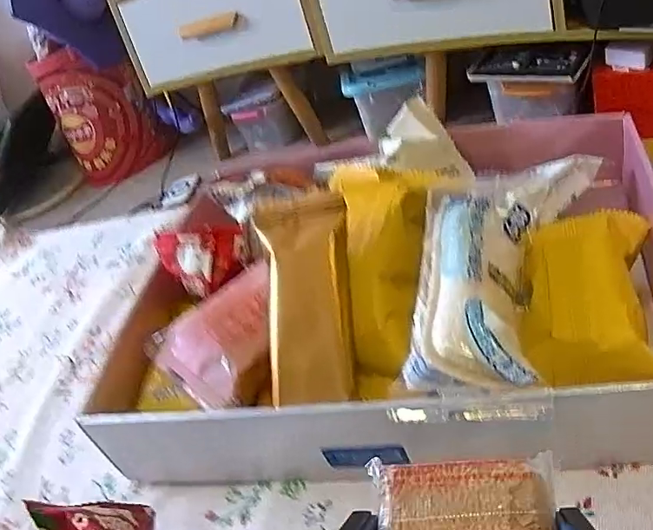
The distance between the camera and the point at [214, 27] comes out to 106.7 cm.
From the lens, the point at [566, 438] is about 20.1 cm away.
Out of the point at [574, 126] and the point at [623, 292], the one further from the camera is the point at [574, 126].
Measured point to point, the point at [574, 126] and the point at [210, 484] are 25.9 cm apart.
The point at [234, 358] is at a depth of 25.7 cm.
The point at [210, 484] is at a depth of 26.6 cm.
Going straight from the point at [214, 27] to the point at [623, 292] covers 99.6 cm.
